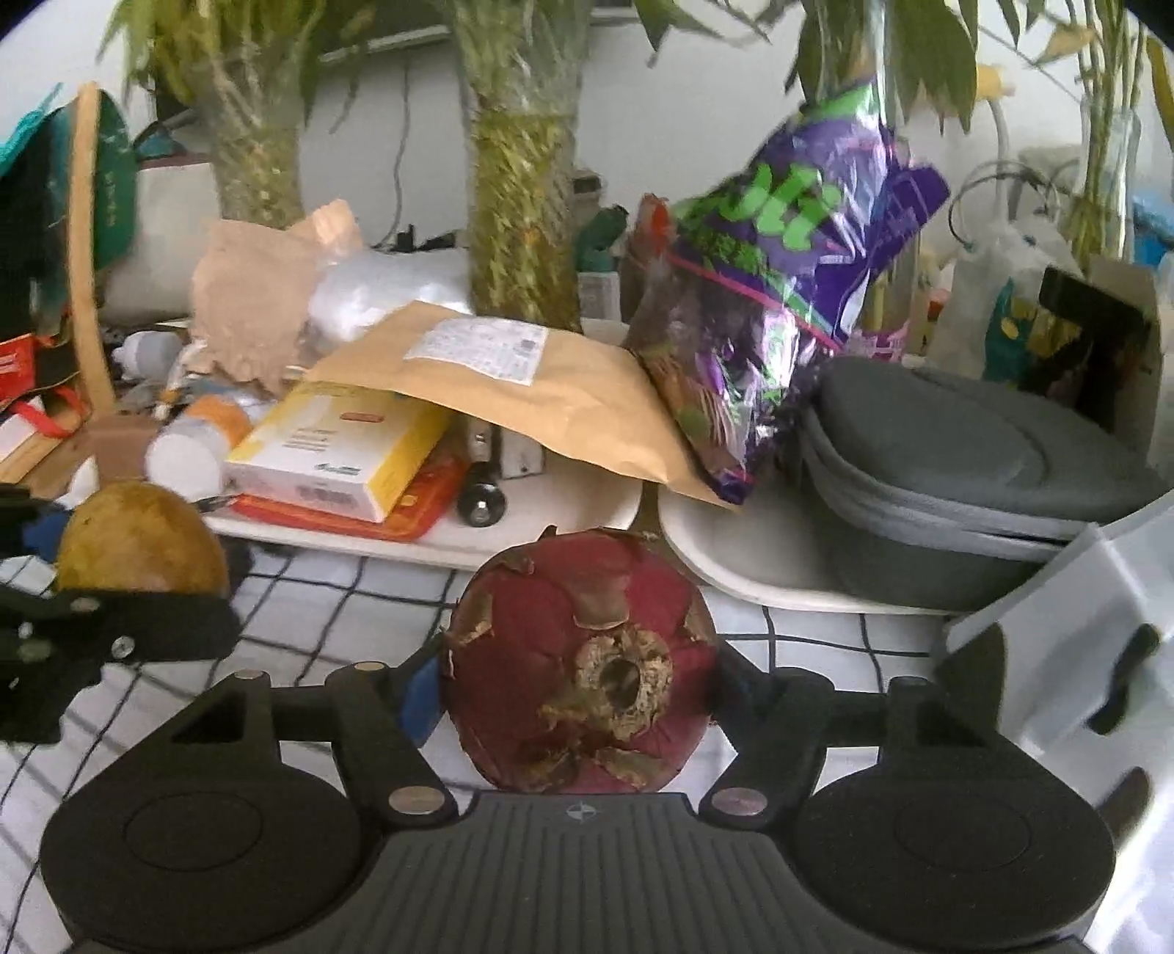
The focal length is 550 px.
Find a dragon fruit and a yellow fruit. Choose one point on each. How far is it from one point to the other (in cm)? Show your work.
Dragon fruit: pixel (580, 661), depth ≈ 10.0 cm
Yellow fruit: pixel (140, 544), depth ≈ 10.9 cm
Offset in the image plane ≈ 11.5 cm
Depth offset = 10.9 - 10.0 = 0.9 cm
Straight-line distance = √(offset in the image plane² + depth offset²) = √(11.5² + 0.9²) = 11.5 cm
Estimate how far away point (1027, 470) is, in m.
0.168
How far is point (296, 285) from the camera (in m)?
0.317
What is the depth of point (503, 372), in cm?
23.8
